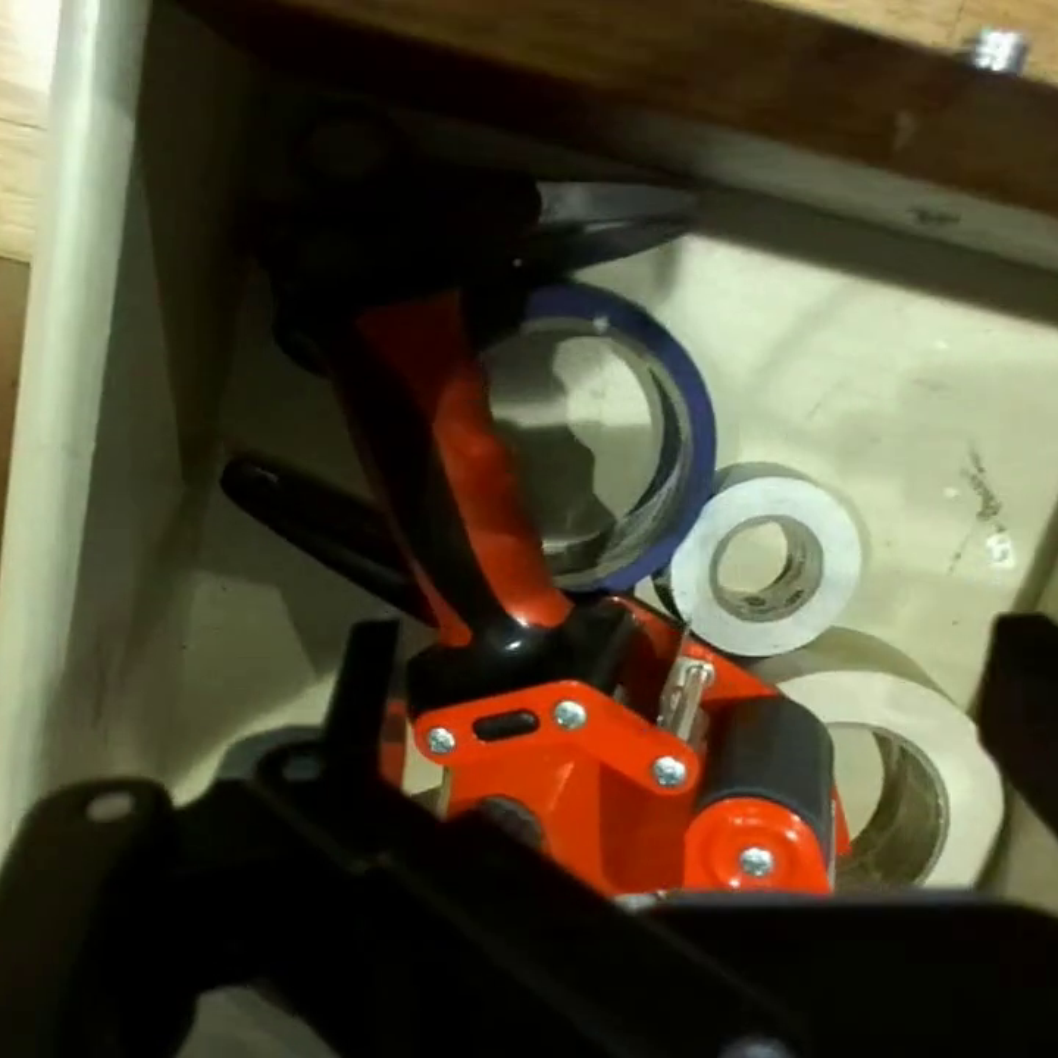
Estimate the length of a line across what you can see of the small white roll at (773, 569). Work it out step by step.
Real span ≈ 5.7 cm
Opposite edges: (693, 520), (842, 612)
Apparent span = sqrt((842 - 693)^2 + (612 - 520)^2) = 175 px
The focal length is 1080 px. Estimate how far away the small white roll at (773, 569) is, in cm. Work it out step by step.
Distance = focal length * real span / apparent span = 1080 * 5.7 / 175 = 35.2 cm
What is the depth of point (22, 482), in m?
0.164
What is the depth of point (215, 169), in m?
0.229
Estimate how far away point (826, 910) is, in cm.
9.5
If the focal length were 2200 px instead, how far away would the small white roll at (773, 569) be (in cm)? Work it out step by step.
Distance = focal length * real span / apparent span = 2200 * 5.7 / 175 = 71.7 cm
